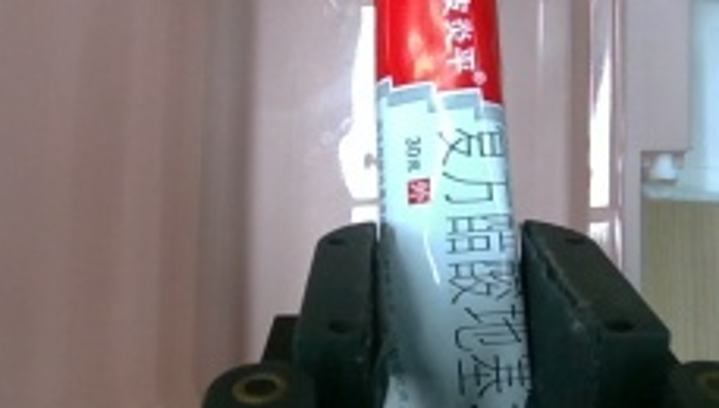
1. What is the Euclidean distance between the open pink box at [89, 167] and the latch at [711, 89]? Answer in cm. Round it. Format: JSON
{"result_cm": 18}
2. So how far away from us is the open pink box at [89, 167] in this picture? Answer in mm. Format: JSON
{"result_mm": 224}
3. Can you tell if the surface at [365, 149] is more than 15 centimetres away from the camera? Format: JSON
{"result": true}
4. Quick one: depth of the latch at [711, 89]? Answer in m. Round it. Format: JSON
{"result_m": 0.13}
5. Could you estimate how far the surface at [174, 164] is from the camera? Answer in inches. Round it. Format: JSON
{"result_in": 11}
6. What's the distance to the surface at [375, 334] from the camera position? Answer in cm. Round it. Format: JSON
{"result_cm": 8}
